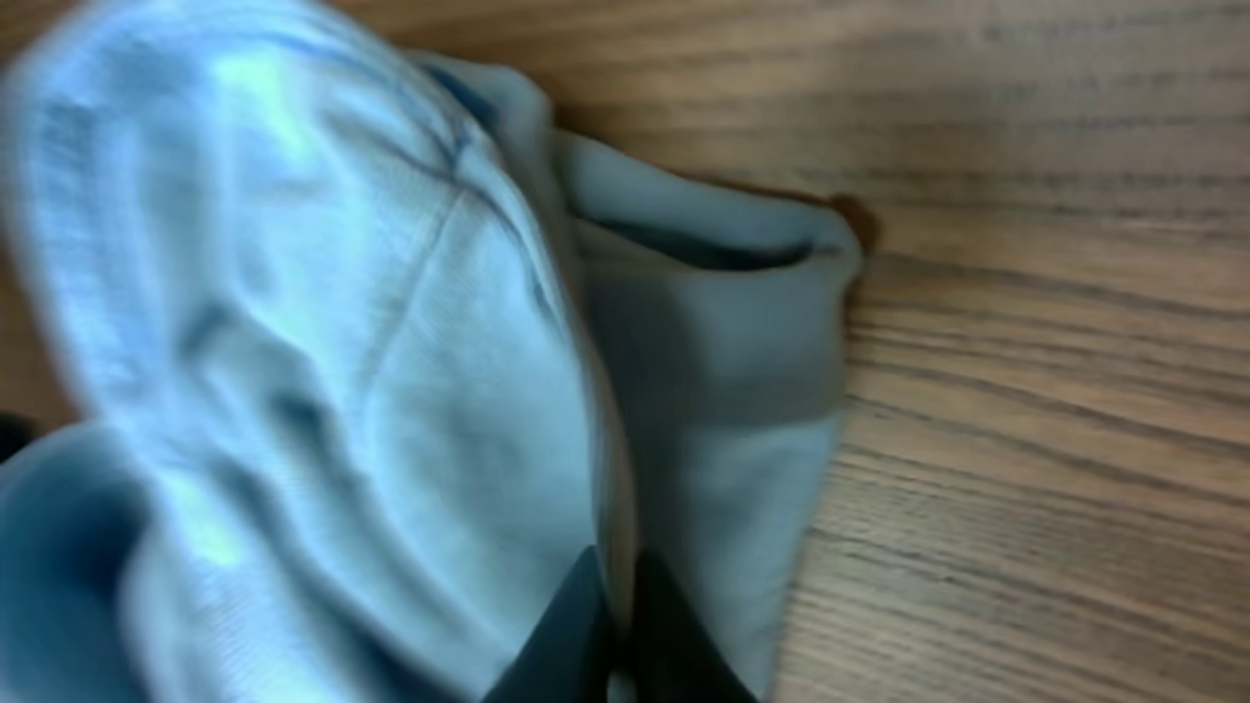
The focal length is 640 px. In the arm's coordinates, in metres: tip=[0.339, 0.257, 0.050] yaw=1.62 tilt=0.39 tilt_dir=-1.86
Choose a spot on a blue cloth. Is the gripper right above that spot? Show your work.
Blue cloth: pixel (450, 344)
Spot straight below the gripper: (698, 450)
Error right in the picture ≈ -0.055 m
Error up in the picture ≈ 0.020 m
Picture right, in the arm's axes = (cos(yaw), sin(yaw)) = (cos(1.62), sin(1.62)) = (-0.049, 0.999)
Picture up, in the arm's axes = (-sin(yaw), cos(yaw)) = (-0.999, -0.049)
Move = error right × picture right + error up × picture up = -0.055 × (-0.049, 0.999) + 0.020 × (-0.999, -0.049) = (-0.017, -0.056) m
Target = tip + move = (0.339, 0.257) + (-0.017, -0.056) = (0.322, 0.201) m
Length of the move = √((-0.017)² + (-0.056)²) = 0.059 m
Lined up (within 0.02 m)? 0.059 ≥ 0.02, so no
